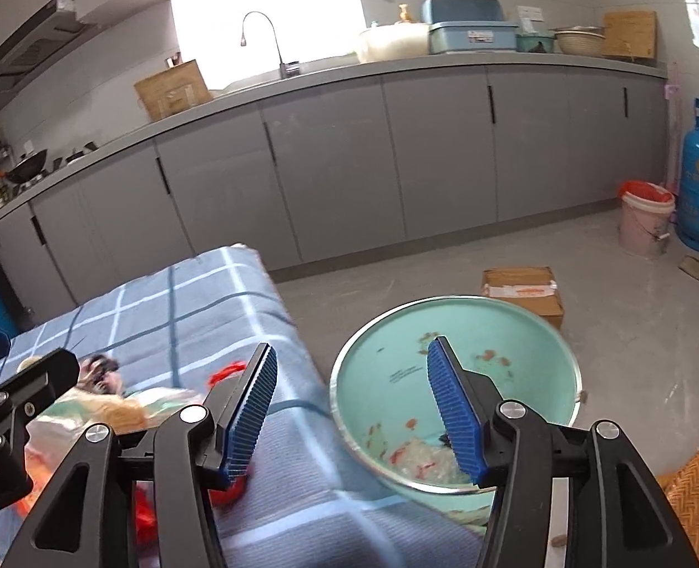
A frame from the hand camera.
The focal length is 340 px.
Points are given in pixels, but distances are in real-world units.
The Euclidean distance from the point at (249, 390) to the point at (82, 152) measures 1.81 metres.
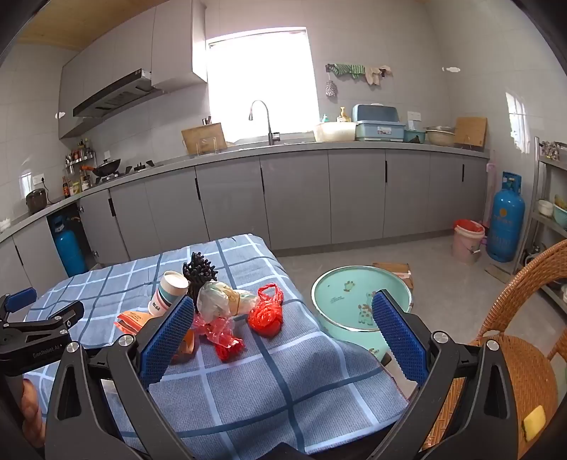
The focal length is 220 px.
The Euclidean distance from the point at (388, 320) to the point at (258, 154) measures 1.29 metres.
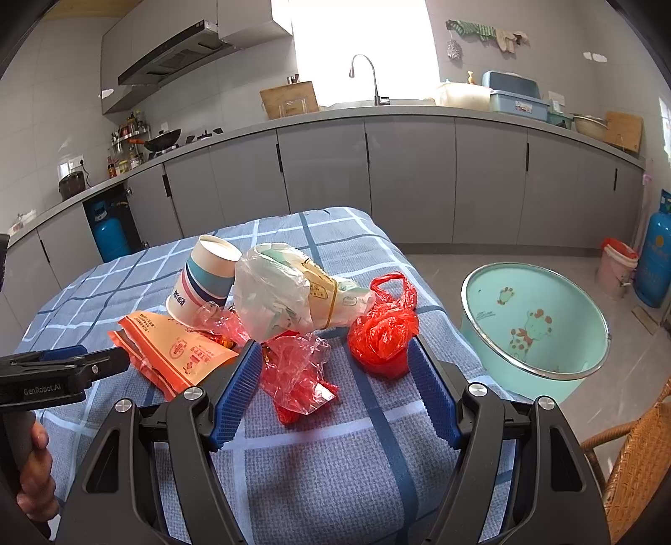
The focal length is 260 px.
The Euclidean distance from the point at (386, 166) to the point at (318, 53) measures 1.03 metres.
